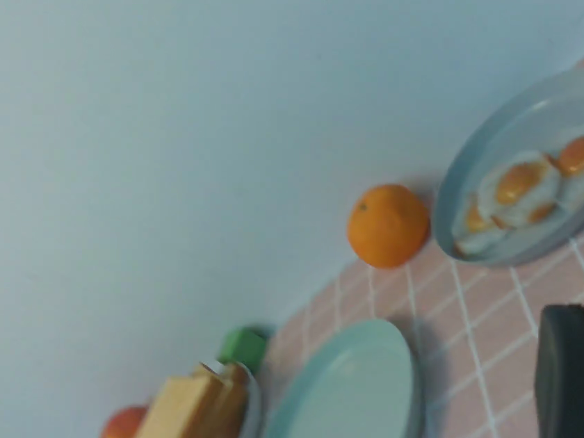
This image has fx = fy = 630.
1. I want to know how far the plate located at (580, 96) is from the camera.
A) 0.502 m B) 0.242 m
A
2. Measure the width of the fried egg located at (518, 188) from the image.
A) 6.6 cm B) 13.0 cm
A
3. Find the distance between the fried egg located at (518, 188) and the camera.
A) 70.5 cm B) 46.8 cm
B
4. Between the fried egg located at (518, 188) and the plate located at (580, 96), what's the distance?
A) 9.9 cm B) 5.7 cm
A
